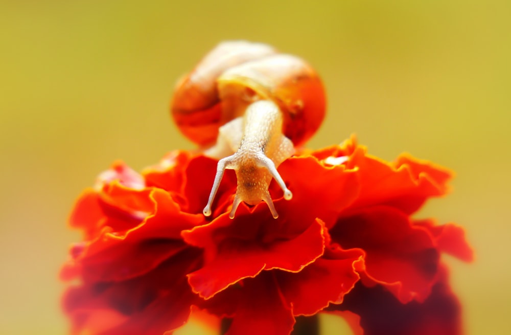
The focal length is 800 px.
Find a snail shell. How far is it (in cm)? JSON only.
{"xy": [247, 87], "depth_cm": 8.3}
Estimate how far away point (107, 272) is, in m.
0.08
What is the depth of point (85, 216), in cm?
8.8
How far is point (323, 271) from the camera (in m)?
0.07
